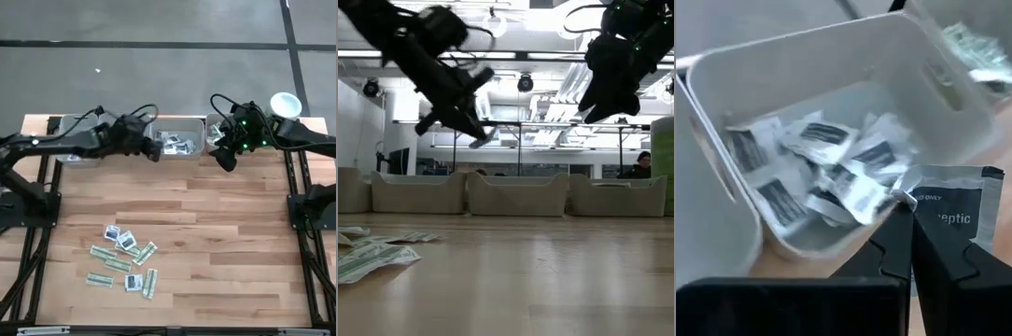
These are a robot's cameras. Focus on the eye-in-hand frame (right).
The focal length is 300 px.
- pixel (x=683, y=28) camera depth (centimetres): 132.6
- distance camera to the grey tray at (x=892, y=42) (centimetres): 27.4
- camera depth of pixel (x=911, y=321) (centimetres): 23.4
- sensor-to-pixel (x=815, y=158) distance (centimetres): 23.9
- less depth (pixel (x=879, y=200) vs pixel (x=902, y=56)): pixel (x=879, y=200)
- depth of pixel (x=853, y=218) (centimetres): 21.5
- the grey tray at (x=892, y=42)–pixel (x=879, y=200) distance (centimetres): 14.8
